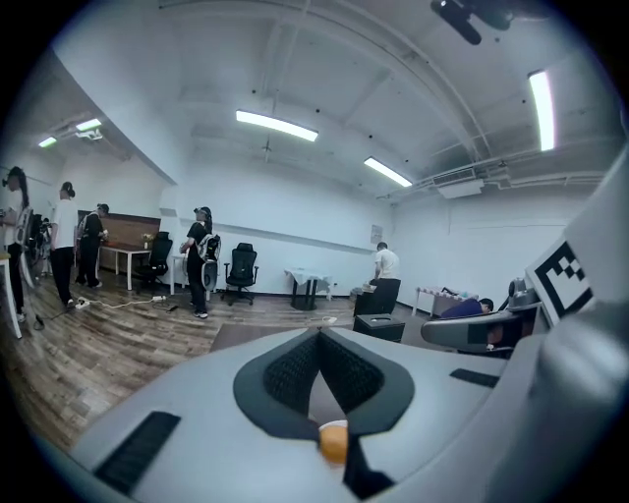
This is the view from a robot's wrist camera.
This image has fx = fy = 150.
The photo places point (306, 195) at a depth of 3.55 meters.
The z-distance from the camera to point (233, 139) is 2.44 meters.
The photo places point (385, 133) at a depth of 2.22 meters.
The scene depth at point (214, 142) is 2.43 meters.
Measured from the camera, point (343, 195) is 3.92 meters away.
